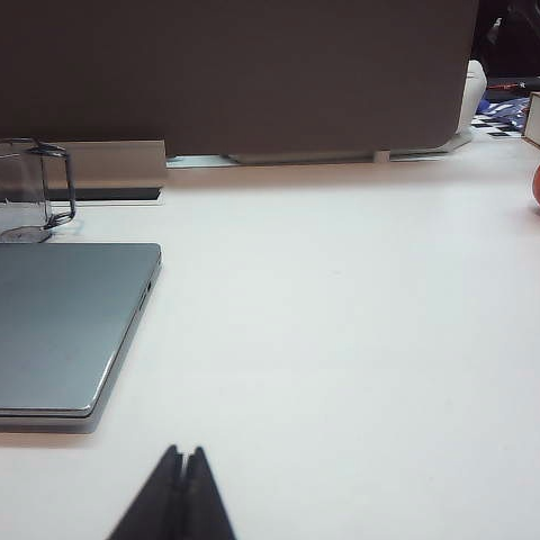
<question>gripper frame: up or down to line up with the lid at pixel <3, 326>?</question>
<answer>In the end effector's frame, the vertical direction toward the lid at pixel <3, 326> is down.</answer>
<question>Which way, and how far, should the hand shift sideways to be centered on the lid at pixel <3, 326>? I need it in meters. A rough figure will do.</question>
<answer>Relative to the jaws, the side-to-side position of the lid at pixel <3, 326> is 0.17 meters to the left.</answer>
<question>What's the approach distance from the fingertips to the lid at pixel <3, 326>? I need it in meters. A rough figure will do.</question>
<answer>The lid at pixel <3, 326> lies ahead of the gripper tips, along the gripper axis, by 0.24 meters.</answer>
